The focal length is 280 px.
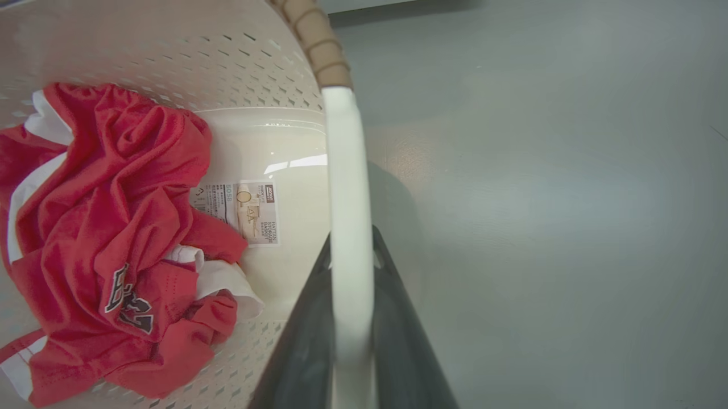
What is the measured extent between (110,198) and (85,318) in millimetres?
73

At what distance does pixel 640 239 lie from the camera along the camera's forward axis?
177mm

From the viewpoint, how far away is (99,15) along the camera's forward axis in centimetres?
12.3

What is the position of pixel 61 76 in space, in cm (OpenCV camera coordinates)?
(-19.2, -9.6, 16.8)

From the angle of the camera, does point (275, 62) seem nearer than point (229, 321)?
Yes

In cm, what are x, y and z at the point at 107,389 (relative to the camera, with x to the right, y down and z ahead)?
(-16.8, 10.6, 17.6)

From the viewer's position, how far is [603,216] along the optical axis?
0.593 feet

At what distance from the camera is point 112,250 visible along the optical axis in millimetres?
162

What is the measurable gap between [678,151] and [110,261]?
1.151ft

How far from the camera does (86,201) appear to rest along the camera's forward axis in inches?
6.84

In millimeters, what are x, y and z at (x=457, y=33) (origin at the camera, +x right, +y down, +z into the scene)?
(64, -134, 192)

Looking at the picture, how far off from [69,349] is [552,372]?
1.005 ft

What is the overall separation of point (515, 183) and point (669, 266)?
0.11m

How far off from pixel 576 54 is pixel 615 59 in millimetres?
23

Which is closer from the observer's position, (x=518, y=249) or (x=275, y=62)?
(x=275, y=62)

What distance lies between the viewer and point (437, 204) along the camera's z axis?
206mm

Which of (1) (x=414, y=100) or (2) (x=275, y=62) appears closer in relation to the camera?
(2) (x=275, y=62)

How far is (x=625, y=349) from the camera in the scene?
0.18m

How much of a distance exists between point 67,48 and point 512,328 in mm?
327

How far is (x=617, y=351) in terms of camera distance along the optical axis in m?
0.19

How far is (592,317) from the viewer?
0.19 metres
